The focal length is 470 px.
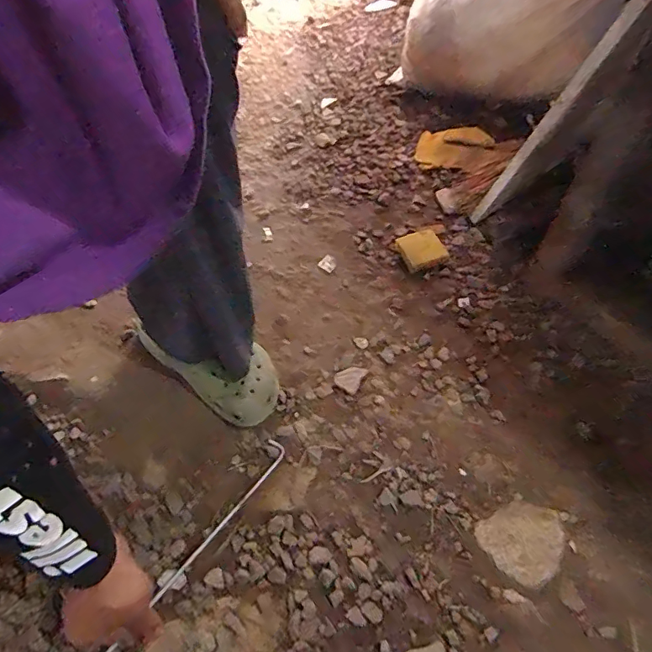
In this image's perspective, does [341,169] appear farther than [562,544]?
Yes

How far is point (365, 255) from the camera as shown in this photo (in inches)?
36.45

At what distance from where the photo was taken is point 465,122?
1156mm

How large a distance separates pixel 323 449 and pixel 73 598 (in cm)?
34.6

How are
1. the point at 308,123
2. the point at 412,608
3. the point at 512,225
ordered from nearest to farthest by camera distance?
1. the point at 412,608
2. the point at 512,225
3. the point at 308,123

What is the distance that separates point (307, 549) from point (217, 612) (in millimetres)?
129

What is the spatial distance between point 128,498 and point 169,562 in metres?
0.108

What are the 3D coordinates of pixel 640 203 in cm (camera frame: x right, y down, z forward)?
(48.2, -18.7, 72.5)

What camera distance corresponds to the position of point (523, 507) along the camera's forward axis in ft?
2.130

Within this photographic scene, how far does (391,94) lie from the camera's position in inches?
46.92

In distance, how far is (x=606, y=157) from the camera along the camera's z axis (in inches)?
28.80

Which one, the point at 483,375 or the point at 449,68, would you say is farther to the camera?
the point at 449,68

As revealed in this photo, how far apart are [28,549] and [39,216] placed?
0.277 meters

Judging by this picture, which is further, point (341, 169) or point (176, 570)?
point (341, 169)

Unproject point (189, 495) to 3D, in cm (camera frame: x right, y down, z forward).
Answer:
(-19.1, 23.7, 66.1)

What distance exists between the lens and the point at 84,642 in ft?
1.486

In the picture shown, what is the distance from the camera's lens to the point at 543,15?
2.954ft

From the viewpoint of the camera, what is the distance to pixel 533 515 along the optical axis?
64.1 cm

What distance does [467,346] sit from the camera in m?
0.798

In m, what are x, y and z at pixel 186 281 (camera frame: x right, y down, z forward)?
(-0.176, -0.056, 0.594)

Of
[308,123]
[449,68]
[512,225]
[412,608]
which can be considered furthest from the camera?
[308,123]

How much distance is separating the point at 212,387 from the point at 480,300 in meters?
0.487

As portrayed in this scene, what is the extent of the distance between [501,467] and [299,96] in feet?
3.416
